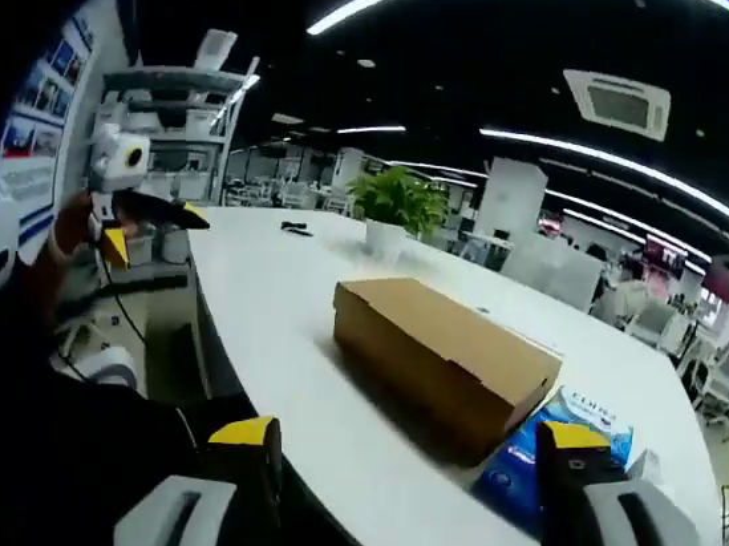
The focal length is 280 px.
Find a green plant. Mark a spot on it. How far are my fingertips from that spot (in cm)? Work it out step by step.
Where the fingertips would meet: pixel (419, 413), depth ≈ 12.8 cm
Green plant: pixel (393, 197), depth ≈ 90.0 cm
Forward = object depth - fingertip depth = 90.0 - 12.8 = 77.2 cm
Right of the fingertips ≈ -2.0 cm
Down from the fingertips ≈ -39.7 cm
Straight-line distance = sqrt(forward^2 + right^2 + down^2) = sqrt(77.2^2 + (-2.0)^2 + (-39.7)^2) = 86.8 cm
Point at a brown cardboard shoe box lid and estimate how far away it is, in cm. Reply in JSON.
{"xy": [449, 360], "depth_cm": 26.9}
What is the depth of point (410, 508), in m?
0.194
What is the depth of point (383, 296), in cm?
38.4
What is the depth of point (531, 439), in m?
0.220
